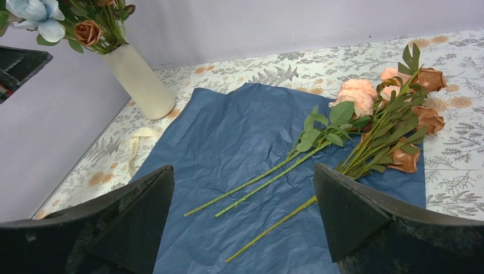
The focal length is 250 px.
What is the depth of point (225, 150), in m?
0.516
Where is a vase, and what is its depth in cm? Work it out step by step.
Position in the image: (138, 79)
Edge pixels: (115, 49), (166, 115)
Size in pixels = √((166 − 115)² + (115 − 49)²) = 83 px
True size ≈ 20.8 cm
Distance from the camera = focal length × true size / size in pixels = 250 × 20.8 / 83 = 62.7 cm
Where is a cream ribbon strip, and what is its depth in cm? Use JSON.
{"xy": [145, 131], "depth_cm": 69.6}
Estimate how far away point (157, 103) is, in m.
0.680
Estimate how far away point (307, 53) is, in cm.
67.7
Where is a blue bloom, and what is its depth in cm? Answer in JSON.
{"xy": [39, 11], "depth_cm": 39.2}
